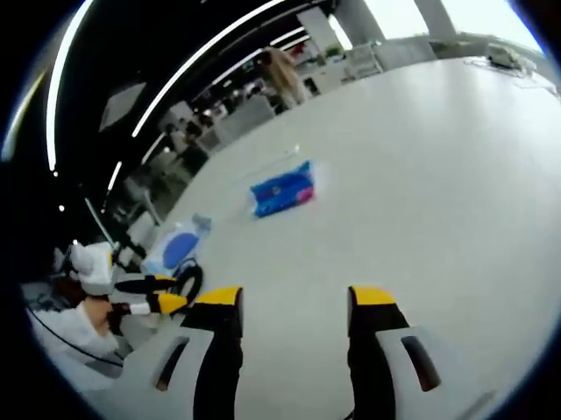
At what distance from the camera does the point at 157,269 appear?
34 cm
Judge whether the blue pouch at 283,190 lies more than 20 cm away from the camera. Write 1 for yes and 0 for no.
1
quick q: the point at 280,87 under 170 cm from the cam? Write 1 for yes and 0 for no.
0
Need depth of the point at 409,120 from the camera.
32 cm
